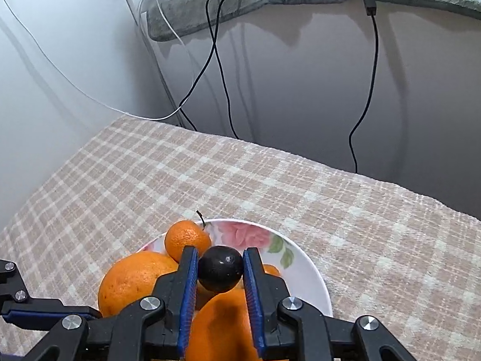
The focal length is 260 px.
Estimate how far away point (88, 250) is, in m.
0.28
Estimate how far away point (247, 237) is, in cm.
20.5
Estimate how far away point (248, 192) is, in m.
0.28
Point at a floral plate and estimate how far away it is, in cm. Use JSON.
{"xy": [303, 272], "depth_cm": 16.8}
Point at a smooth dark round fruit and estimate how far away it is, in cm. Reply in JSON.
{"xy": [221, 268], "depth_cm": 11.7}
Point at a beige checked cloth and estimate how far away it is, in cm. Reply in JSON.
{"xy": [403, 260], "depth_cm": 17.0}
